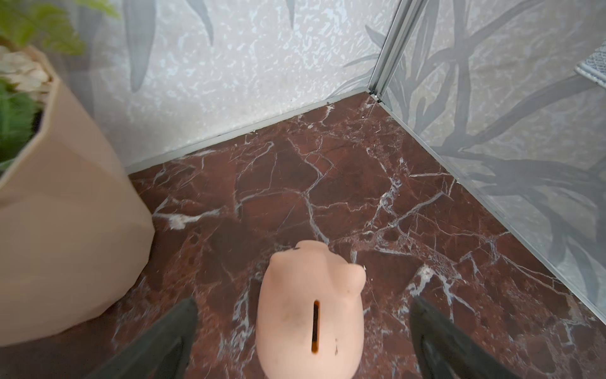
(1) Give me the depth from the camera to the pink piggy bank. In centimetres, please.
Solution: I'd say 16 centimetres.
